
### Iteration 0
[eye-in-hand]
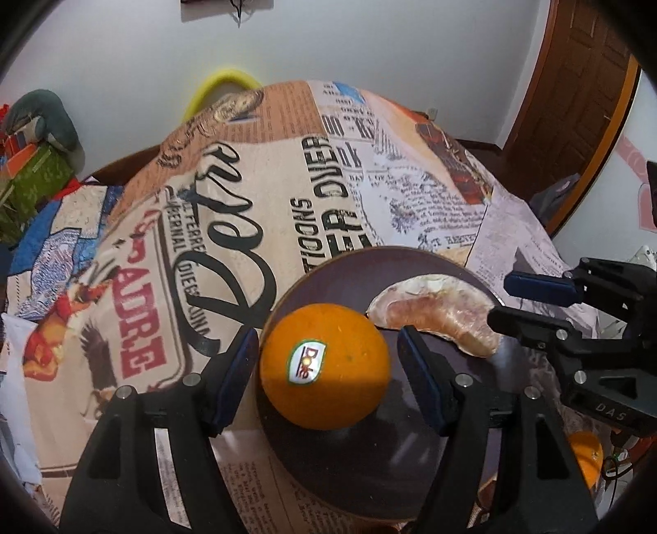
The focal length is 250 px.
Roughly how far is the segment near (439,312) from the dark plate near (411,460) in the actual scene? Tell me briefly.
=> About 0.103 metres apart.
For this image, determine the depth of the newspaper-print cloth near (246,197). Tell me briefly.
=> 0.259 metres, roughly.
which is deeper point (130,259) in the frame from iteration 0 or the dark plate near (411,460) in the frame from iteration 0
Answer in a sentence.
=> It would be point (130,259) in the frame from iteration 0.
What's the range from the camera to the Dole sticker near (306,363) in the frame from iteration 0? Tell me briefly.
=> Estimated at 0.098 metres.

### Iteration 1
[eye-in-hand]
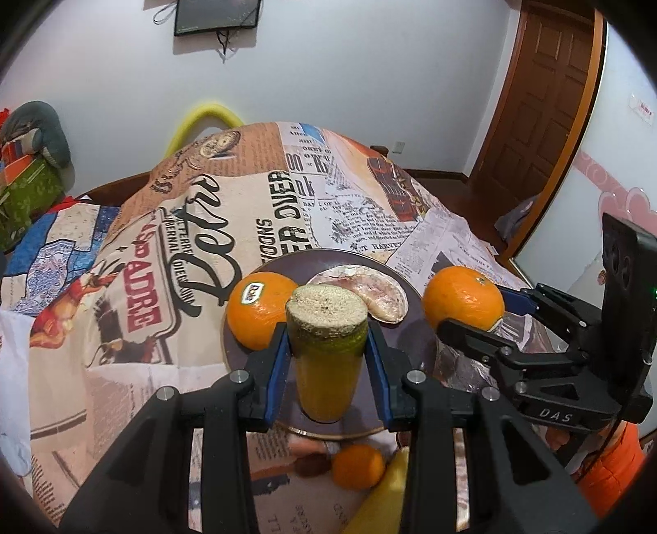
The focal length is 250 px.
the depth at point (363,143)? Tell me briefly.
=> About 1.525 metres from the camera.
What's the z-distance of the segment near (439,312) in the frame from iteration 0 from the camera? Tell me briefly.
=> About 0.163 metres.
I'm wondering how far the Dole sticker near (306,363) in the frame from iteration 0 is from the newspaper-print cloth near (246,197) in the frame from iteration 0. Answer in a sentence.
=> That's roughly 0.213 metres.
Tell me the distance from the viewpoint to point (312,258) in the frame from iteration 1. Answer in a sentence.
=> I'd estimate 0.272 metres.
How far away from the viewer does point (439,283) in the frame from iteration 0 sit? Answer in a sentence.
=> The depth is 0.167 metres.
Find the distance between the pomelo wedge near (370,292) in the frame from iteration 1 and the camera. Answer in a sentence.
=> It's 0.245 metres away.
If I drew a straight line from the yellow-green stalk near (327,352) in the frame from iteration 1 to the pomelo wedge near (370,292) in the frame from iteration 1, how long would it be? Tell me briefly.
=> Around 0.153 metres, point to point.
